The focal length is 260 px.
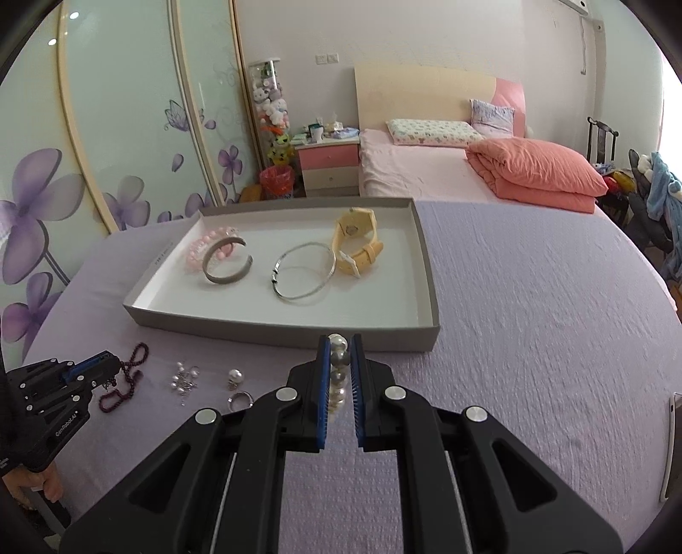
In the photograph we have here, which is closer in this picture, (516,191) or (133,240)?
(133,240)

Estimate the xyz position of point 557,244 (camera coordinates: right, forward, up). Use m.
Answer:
(0.320, 0.286, 0.048)

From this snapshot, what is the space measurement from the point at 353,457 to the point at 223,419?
12.2 centimetres

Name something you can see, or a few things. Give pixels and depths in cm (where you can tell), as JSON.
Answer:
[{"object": "grey tray", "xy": [273, 328], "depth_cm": 19.4}, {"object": "white pearl bracelet", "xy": [339, 367]}, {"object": "yellow watch", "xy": [356, 243]}, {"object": "thin silver bangle", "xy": [305, 273]}, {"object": "dark red bracelet", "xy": [128, 379]}, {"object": "pink bead bracelet", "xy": [205, 247]}]

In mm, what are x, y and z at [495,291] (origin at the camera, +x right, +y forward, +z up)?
(162, 238, -15)

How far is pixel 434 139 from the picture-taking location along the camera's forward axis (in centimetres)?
148.3

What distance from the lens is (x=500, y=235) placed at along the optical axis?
0.31m

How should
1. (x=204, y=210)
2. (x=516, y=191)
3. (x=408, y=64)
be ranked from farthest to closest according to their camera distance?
1. (x=408, y=64)
2. (x=516, y=191)
3. (x=204, y=210)

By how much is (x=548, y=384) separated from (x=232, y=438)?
234 millimetres

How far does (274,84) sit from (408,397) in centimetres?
212.0

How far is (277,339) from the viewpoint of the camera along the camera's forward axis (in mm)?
206

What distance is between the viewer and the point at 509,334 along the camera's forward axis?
7.89 inches

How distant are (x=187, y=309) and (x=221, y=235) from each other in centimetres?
13.4

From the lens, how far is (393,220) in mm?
336

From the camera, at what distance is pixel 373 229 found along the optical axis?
0.926ft

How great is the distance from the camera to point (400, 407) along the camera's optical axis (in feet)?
0.22

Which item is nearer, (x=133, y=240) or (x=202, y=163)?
(x=133, y=240)

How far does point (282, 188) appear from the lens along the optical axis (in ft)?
5.98
